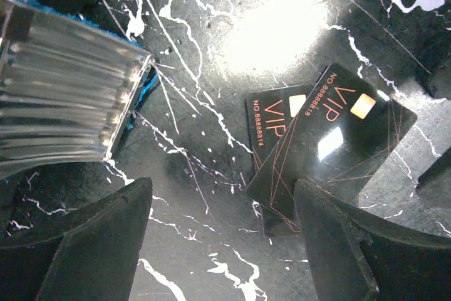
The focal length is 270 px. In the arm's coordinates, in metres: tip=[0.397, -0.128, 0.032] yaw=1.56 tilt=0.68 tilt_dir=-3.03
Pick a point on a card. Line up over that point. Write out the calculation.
Card: pixel (351, 123)
Spot straight below the gripper: (223, 177)
Offset right in the picture ≈ 0.069 m
Offset up in the picture ≈ 0.034 m
Picture right, in the arm's axes = (cos(yaw), sin(yaw)) = (cos(1.56), sin(1.56)) = (0.011, 1.000)
Picture up, in the arm's axes = (-sin(yaw), cos(yaw)) = (-1.000, 0.011)
Move = offset right × picture right + offset up × picture up = 0.069 × (0.011, 1.000) + 0.034 × (-1.000, 0.011) = (-0.033, 0.069) m
Target = tip + move = (0.397, -0.128) + (-0.033, 0.069) = (0.364, -0.059) m
Length of the move = √((-0.033)² + 0.069²) = 0.076 m
Lined up already (within 0.02 m)? 0.076 ≥ 0.02, so no
